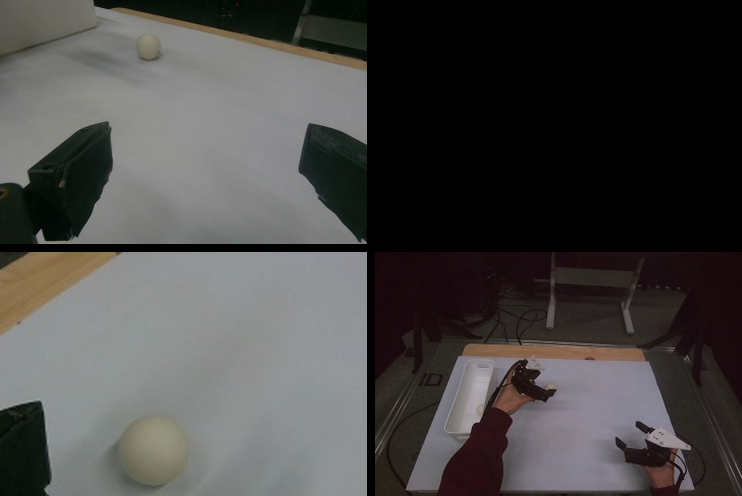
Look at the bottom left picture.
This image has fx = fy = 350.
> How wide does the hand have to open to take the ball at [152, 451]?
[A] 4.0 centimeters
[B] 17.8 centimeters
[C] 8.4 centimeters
A
